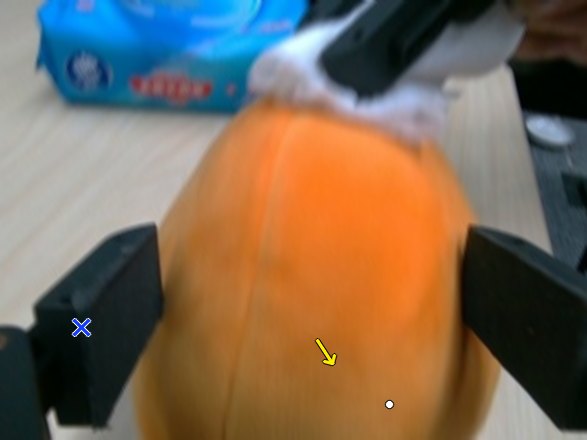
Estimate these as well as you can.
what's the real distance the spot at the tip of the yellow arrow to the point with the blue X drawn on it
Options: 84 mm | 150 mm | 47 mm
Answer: 47 mm
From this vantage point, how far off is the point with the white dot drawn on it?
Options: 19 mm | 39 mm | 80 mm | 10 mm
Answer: 80 mm
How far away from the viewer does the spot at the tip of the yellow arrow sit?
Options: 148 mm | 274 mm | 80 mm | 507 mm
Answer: 80 mm
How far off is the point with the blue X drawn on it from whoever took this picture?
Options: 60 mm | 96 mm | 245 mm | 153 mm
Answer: 60 mm
